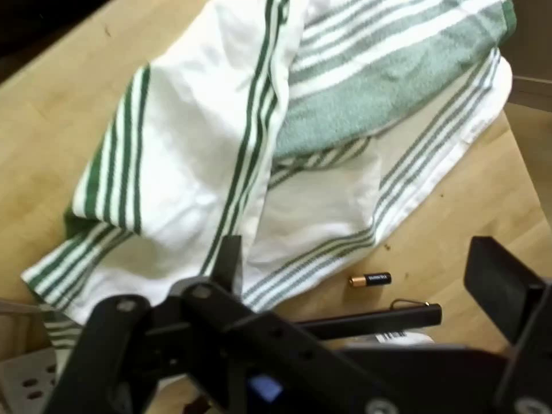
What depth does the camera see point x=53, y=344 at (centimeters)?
41.2 centimeters
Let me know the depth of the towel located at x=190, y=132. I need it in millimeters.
346 millimeters
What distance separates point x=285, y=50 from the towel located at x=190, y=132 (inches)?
4.1 inches
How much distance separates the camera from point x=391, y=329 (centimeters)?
48.5 centimeters
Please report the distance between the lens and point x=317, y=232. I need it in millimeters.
410 millimeters
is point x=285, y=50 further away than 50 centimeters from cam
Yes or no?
No
